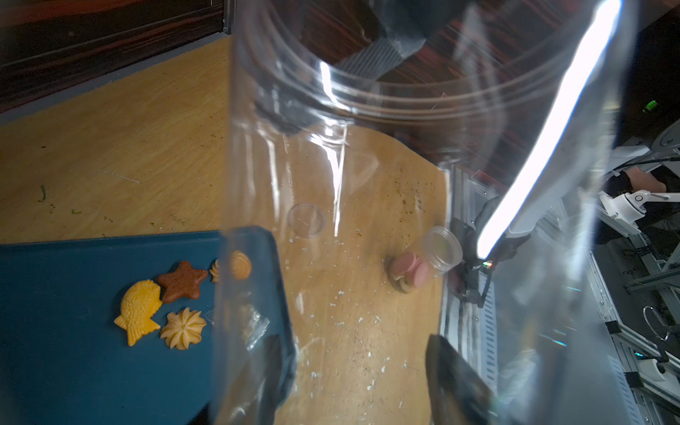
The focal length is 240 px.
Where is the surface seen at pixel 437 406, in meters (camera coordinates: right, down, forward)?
(0.028, 0.056, 0.074)

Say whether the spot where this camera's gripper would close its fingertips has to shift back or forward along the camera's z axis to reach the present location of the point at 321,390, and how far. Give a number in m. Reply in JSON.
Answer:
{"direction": "forward", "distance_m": 0.216}

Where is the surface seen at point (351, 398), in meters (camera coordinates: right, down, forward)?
(0.004, 0.231, 0.320)

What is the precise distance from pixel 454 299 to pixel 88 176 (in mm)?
624

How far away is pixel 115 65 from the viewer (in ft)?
1.433

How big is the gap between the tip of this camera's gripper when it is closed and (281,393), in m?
0.033

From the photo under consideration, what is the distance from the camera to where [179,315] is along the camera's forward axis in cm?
28.5

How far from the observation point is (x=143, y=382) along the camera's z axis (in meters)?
0.249

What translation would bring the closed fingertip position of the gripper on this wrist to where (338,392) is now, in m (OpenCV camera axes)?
(-0.013, 0.172, 0.222)

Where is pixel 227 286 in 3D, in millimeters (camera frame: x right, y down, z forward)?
(-164, 91, 322)

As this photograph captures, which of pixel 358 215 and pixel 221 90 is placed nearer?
pixel 358 215

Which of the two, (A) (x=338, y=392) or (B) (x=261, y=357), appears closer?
(B) (x=261, y=357)

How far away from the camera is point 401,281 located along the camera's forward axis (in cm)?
44.1

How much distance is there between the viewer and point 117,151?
1.187ft

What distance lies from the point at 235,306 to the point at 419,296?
312 millimetres

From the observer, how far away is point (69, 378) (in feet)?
0.756

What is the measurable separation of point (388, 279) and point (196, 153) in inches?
15.79

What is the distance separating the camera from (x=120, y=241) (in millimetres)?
299

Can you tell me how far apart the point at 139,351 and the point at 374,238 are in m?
0.363

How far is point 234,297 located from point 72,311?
15.7 centimetres

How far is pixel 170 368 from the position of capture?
26.3 centimetres

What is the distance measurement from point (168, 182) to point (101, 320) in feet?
0.625

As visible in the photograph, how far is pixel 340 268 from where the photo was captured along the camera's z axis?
1.349 feet

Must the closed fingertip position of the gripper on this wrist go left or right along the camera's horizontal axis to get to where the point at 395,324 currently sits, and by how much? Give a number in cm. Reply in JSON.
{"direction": "right", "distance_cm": 7.9}

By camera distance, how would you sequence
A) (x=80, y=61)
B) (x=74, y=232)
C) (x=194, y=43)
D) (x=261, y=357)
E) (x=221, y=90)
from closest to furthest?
(x=261, y=357) < (x=74, y=232) < (x=80, y=61) < (x=221, y=90) < (x=194, y=43)

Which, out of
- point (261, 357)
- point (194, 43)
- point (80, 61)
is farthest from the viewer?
point (194, 43)
